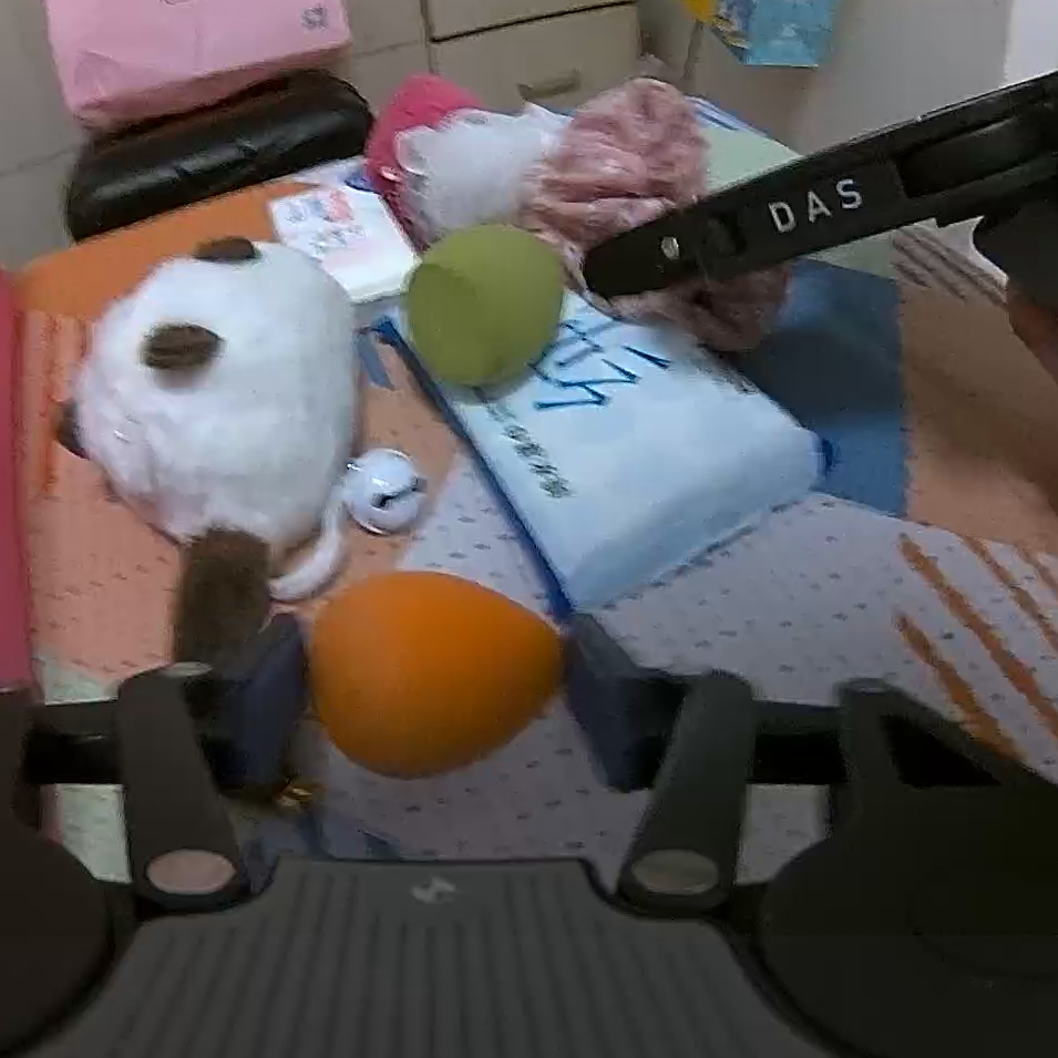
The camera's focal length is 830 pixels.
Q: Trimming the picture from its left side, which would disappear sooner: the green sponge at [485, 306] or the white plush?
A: The white plush.
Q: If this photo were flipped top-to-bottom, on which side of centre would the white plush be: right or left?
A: Left.
